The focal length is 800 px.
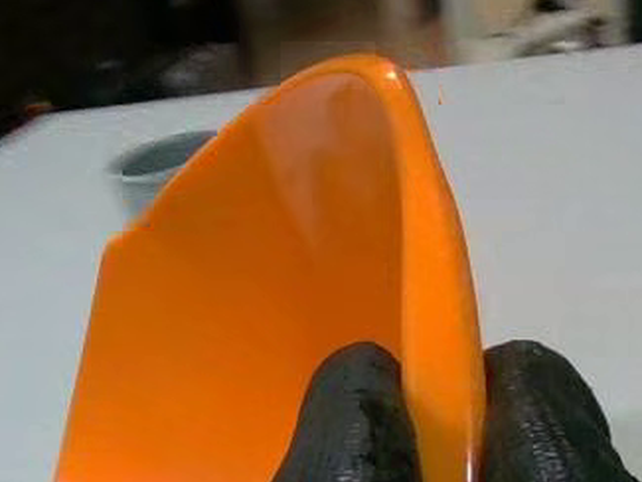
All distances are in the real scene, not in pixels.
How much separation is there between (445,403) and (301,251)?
0.099m

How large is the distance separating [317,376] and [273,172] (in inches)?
3.52

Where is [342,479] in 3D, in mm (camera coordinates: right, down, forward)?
(2, 19, 62)

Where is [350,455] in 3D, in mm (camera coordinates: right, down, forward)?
(2, 18, 64)

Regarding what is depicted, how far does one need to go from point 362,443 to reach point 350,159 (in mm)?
79

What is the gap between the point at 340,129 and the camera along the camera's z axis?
0.449 ft

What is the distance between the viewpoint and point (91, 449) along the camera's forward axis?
0.219m

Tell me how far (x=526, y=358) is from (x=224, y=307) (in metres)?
0.131

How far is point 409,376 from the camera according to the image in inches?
2.99

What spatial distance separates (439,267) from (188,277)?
0.428 ft

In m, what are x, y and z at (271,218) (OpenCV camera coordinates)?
(-0.010, -0.004, 0.173)

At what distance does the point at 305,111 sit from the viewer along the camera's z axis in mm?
147

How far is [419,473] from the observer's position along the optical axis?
0.068 metres

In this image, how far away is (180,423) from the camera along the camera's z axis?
213 mm

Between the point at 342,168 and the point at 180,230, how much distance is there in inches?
2.73

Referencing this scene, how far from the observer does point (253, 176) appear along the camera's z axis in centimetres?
17.1

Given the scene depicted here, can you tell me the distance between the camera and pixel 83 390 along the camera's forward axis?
22.2cm

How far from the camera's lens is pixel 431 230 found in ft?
0.280
